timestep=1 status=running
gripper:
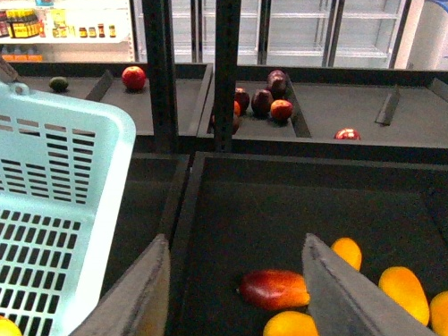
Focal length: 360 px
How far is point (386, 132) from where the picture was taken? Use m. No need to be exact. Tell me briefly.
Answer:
Roughly 1.06 metres from the viewpoint.
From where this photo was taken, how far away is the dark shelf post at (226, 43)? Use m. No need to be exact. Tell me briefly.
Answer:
Maybe 0.74 metres.
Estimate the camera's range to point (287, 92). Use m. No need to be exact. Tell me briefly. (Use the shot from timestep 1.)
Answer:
Around 1.28 metres.
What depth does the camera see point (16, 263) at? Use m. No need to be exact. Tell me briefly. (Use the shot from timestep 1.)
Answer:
Depth: 0.44 metres.
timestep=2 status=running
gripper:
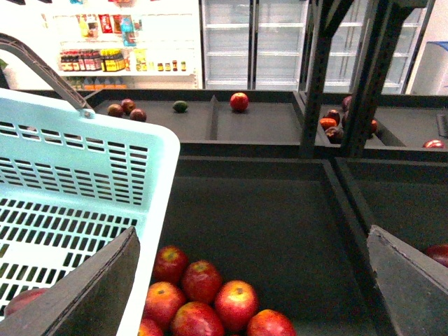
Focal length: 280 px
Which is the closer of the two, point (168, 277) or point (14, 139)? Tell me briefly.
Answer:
The closer one is point (14, 139).
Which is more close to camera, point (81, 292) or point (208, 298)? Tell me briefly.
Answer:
Point (81, 292), by the look of it.
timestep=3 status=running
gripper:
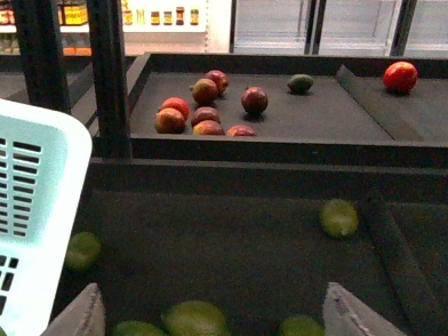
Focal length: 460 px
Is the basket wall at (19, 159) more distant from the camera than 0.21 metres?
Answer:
Yep
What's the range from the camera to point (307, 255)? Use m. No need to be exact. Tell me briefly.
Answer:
It's roughly 0.79 metres from the lens.
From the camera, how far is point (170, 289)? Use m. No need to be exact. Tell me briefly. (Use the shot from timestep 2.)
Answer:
0.49 metres or so.
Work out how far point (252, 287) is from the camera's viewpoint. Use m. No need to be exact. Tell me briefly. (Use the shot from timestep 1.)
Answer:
It's 0.57 metres away.
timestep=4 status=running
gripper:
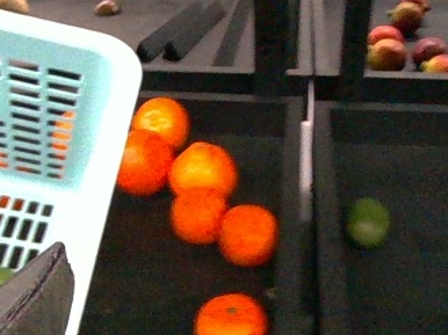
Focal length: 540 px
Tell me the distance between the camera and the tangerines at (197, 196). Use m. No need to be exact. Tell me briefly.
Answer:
It's about 0.62 metres away.
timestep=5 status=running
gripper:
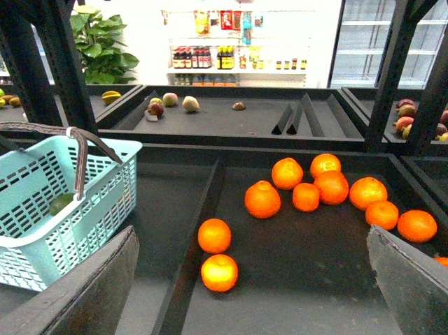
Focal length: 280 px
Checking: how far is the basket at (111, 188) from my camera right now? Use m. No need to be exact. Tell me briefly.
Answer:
Estimated at 0.63 metres.
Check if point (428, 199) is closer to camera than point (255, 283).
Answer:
Nope
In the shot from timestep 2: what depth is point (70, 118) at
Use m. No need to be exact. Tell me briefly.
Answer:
Maybe 0.36 metres.
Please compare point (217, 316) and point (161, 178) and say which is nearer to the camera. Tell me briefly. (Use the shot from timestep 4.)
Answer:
It looks like point (217, 316) is nearer.
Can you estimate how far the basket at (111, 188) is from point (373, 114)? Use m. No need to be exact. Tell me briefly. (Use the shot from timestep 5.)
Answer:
Best guess: 0.82 metres.
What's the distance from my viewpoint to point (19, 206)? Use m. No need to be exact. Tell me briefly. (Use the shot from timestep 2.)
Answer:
0.47 metres.
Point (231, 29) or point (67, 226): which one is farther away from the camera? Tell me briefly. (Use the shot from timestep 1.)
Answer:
Point (231, 29) is more distant.
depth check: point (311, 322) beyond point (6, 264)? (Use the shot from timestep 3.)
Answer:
Yep
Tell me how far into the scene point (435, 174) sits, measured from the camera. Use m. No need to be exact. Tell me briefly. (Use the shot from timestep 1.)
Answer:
It's about 0.82 metres away.
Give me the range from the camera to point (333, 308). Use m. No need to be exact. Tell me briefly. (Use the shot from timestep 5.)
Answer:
It's about 0.53 metres away.
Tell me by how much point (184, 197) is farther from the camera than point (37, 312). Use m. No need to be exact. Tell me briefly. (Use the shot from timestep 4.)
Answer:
By about 0.52 metres.
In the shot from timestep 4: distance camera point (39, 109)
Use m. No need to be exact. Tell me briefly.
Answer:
Depth: 0.45 metres.
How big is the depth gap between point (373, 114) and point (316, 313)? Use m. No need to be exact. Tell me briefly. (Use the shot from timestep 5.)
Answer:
That's about 0.38 metres.
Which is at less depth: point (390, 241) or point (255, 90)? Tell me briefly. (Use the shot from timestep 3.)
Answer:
Point (390, 241).
